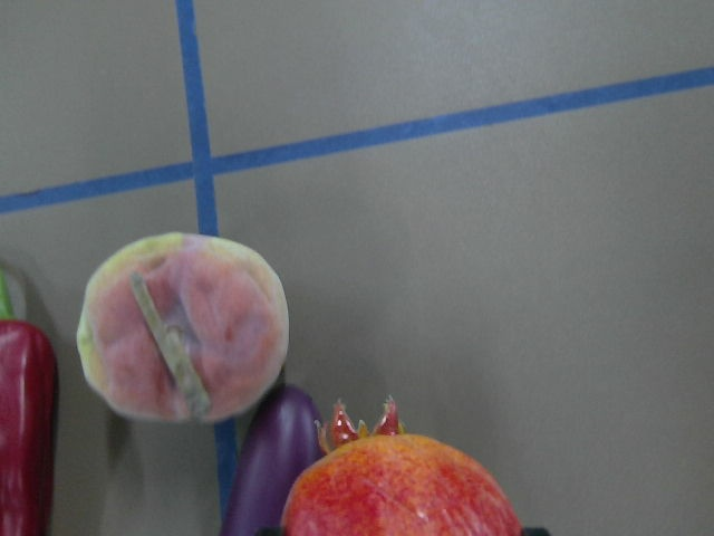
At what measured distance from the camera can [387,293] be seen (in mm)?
260

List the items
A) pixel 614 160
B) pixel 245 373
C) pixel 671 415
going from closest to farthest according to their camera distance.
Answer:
pixel 245 373, pixel 671 415, pixel 614 160

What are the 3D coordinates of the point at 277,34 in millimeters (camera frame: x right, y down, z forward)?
(-46, -134, 298)

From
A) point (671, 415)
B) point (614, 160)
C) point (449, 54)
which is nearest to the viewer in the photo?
point (671, 415)

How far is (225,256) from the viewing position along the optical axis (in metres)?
0.214

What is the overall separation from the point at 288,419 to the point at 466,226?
0.129 metres

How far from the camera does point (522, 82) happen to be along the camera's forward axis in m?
0.280

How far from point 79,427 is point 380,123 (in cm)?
22.0

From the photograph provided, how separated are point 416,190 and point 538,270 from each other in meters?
0.074

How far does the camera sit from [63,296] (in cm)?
27.2

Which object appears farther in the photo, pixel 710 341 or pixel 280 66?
pixel 280 66

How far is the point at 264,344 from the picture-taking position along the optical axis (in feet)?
0.693

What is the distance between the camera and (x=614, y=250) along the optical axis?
0.257 metres

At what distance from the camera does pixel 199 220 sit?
27.5cm

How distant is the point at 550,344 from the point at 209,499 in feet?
0.590

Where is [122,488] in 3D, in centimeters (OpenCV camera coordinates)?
(-11.4, 10.8, 24.8)

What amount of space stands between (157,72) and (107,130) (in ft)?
0.145

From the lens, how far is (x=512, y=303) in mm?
255

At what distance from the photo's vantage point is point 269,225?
0.893ft

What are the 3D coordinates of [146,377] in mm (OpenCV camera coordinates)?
(-83, 44, 202)

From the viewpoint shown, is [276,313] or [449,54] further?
[449,54]

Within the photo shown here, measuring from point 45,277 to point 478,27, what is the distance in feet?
0.901

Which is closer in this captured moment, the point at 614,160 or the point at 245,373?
the point at 245,373
